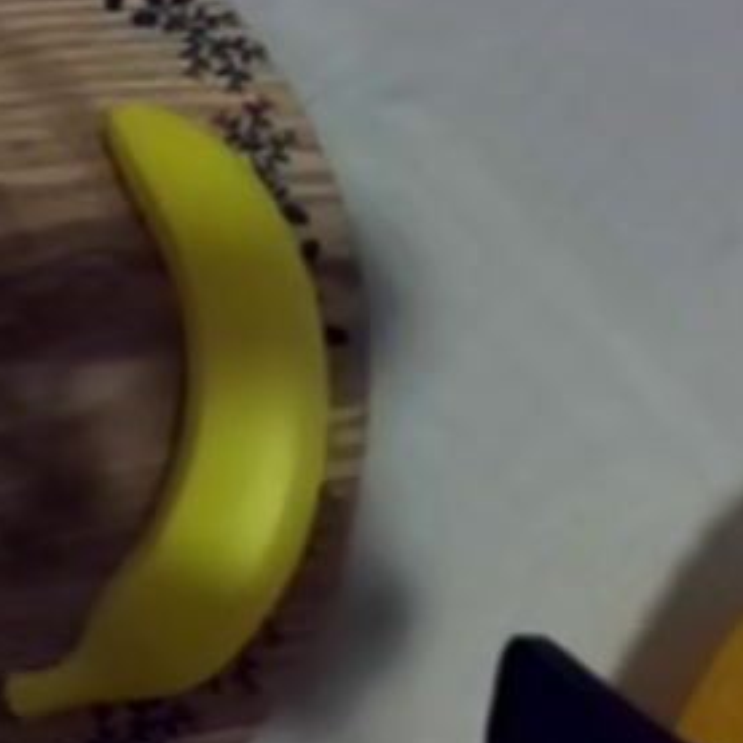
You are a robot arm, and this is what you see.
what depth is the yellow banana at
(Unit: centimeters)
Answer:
22.4 cm
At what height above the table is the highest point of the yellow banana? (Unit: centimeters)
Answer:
3.7 cm
